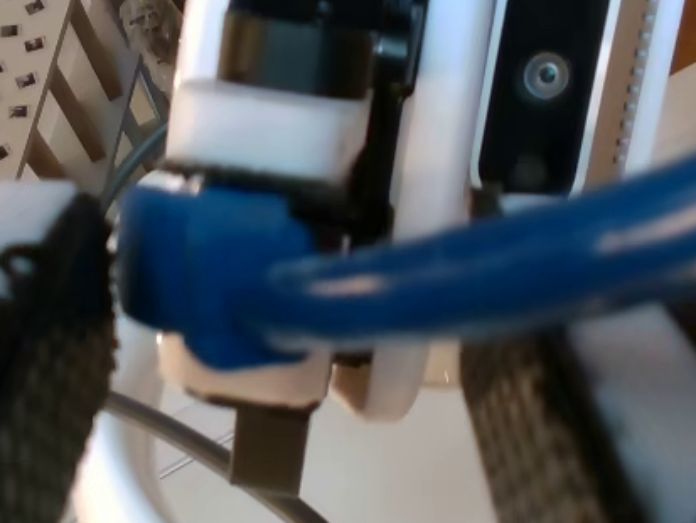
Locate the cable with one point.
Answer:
(469, 255)

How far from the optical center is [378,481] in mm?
1571

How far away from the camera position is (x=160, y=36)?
3832mm

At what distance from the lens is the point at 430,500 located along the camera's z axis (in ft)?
5.060

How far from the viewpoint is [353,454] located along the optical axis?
5.235ft

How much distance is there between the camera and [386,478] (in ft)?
5.147

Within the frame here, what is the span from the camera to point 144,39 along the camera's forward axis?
3.861 m
